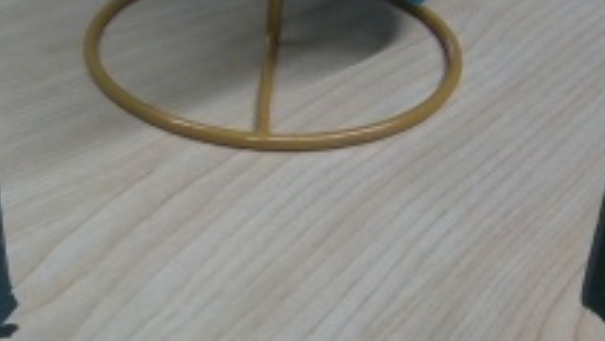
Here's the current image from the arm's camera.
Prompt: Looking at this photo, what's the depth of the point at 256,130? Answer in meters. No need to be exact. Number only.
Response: 0.22

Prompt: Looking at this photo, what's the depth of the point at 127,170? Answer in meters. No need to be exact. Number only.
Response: 0.20

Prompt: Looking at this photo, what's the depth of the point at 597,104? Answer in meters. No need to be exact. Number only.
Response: 0.26

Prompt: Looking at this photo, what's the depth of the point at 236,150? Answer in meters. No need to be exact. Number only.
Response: 0.21

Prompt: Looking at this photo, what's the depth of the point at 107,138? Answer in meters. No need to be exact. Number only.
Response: 0.21

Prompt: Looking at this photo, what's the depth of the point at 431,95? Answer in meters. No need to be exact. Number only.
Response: 0.25

